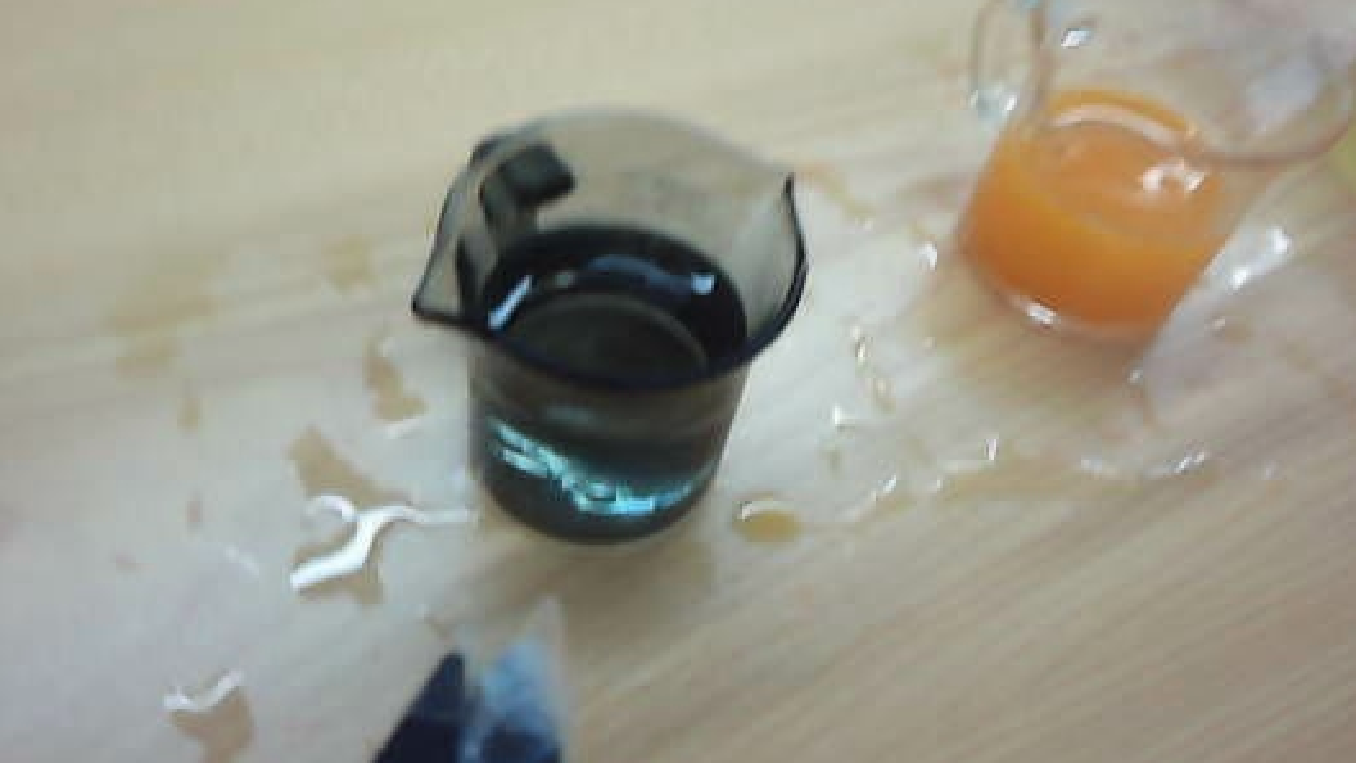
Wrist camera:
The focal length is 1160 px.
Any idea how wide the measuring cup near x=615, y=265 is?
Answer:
~5.7 centimetres
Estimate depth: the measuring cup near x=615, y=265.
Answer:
~21.9 centimetres
